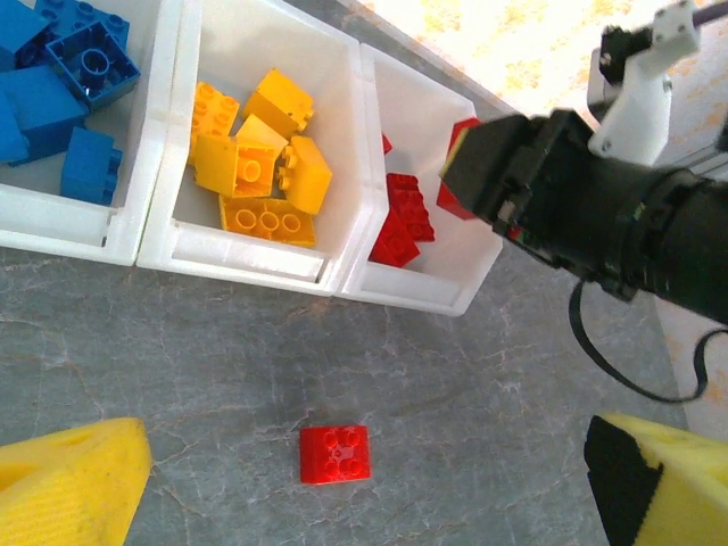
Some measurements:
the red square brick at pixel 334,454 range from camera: 267 mm
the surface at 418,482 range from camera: 315 mm
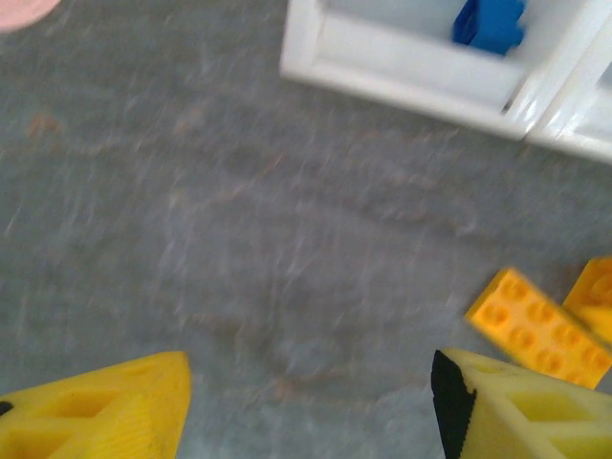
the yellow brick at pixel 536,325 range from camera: 177 mm
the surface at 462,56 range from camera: 160 mm
